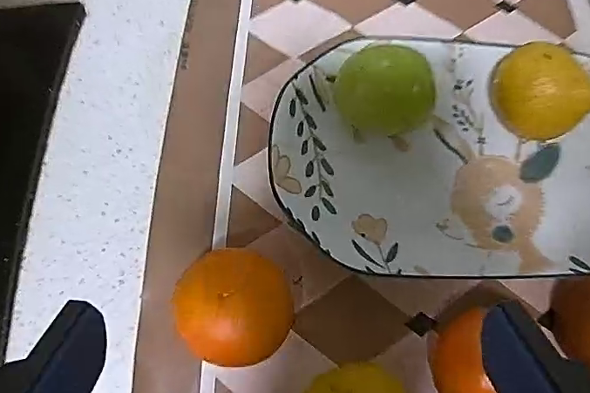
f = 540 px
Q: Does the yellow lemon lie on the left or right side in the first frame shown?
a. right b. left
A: a.
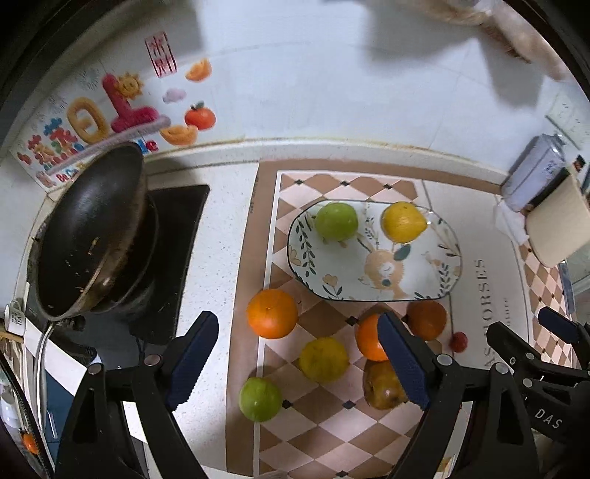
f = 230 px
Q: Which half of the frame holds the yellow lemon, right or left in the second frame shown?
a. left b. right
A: b.
